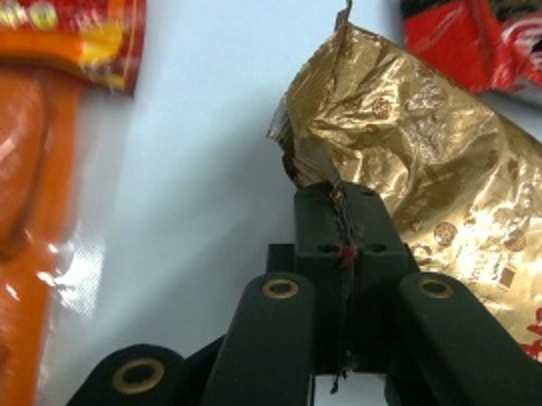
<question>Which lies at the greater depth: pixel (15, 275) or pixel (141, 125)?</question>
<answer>Pixel (141, 125)</answer>
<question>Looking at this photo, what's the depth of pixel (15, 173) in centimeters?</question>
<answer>~12.7 cm</answer>
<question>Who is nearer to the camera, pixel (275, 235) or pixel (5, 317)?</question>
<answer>Pixel (5, 317)</answer>
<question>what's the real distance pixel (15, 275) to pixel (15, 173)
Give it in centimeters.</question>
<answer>~2.9 cm</answer>
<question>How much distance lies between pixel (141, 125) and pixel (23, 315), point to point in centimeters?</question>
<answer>~7.3 cm</answer>
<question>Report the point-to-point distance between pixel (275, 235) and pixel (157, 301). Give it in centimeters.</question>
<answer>~4.2 cm</answer>
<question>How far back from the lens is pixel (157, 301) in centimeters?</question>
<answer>~13.0 cm</answer>
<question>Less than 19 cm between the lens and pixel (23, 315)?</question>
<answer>Yes</answer>
